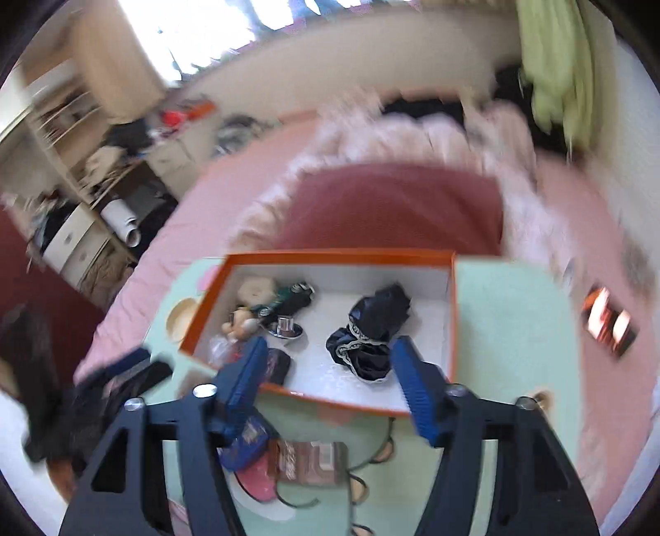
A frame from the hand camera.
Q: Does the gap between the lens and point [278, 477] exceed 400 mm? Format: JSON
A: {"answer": false}
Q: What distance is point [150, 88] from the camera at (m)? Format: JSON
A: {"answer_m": 1.039}
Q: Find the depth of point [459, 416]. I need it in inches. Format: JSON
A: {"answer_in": 2.4}
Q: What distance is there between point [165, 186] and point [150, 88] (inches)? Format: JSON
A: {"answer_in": 28.8}
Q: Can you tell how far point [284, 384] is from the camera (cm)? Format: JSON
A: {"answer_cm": 23.3}
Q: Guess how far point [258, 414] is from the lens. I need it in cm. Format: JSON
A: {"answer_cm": 20.9}
